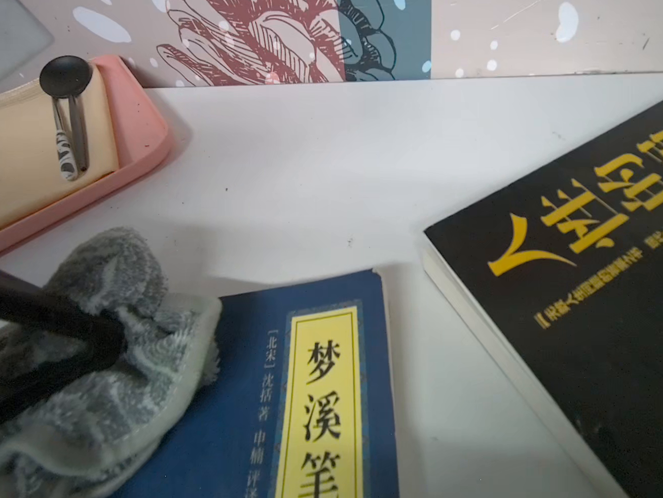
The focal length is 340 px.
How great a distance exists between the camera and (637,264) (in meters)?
0.12

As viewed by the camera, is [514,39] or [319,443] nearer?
[319,443]

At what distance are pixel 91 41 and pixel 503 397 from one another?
1.343 ft

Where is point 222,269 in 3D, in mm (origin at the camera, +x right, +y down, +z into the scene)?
(-54, 9, 180)

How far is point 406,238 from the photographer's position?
168 millimetres

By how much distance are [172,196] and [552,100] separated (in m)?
0.27

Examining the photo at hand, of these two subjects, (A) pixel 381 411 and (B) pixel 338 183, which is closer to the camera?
(A) pixel 381 411

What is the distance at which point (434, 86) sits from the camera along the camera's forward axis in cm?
26.9

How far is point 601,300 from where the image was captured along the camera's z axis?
116mm

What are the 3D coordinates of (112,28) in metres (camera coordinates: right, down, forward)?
(-0.192, -0.182, 0.307)

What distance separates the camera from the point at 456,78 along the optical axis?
0.884 ft

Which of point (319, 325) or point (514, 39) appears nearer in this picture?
point (319, 325)

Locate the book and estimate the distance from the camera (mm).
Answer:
[314, 398], 121 mm

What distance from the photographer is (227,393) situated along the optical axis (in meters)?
0.13

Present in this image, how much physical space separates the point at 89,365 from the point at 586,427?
14.9 centimetres

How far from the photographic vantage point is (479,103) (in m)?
0.24

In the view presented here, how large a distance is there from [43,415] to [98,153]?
208 millimetres

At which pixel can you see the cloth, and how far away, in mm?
(99, 398), 117 mm

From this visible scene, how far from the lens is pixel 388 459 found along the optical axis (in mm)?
106
